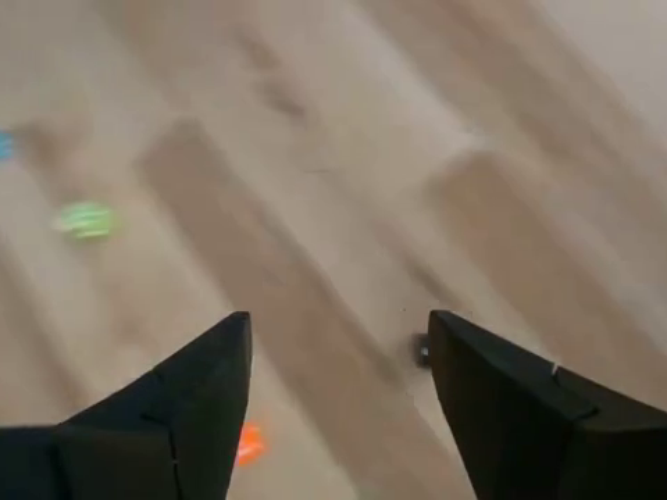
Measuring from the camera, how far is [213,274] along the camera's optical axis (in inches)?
8.18

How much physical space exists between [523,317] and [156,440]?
16.3 cm

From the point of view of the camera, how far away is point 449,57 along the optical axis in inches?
7.59

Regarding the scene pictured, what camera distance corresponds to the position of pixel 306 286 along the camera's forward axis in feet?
0.66

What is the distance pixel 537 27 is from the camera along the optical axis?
18.7cm

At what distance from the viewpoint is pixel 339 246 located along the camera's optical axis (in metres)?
0.20

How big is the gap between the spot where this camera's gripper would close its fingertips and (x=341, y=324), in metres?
0.09

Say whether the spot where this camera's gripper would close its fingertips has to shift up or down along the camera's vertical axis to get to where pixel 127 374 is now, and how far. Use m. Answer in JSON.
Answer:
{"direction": "down", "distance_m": 0.043}

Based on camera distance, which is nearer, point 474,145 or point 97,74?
point 474,145

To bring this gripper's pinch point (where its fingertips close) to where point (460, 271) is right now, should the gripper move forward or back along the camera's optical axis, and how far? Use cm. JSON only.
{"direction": "forward", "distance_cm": 7.9}

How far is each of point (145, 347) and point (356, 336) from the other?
0.10 meters

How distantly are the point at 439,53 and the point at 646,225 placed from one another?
0.348ft

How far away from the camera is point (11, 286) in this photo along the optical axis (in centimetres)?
22.8

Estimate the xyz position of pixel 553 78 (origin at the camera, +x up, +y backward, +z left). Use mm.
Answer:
(69, -185, -88)

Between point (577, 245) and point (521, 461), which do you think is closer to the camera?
point (521, 461)

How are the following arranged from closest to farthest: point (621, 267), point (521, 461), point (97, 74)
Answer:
point (521, 461) < point (621, 267) < point (97, 74)

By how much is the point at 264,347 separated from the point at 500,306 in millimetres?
102

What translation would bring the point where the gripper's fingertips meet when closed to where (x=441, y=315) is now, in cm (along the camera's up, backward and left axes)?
(0.3, 0.6, -2.1)

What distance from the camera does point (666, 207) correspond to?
0.18 metres

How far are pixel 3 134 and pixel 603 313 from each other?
11.94 inches

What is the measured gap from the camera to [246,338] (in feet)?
0.32

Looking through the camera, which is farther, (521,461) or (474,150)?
(474,150)

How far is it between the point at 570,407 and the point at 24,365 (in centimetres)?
25.7

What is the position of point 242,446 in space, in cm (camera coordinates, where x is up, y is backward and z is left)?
(-8.9, -20.1, 4.2)

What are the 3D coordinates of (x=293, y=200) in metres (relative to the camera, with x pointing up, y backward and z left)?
(0.022, -0.202, 0.018)

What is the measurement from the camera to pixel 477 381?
0.08m

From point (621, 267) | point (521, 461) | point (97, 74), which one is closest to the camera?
point (521, 461)
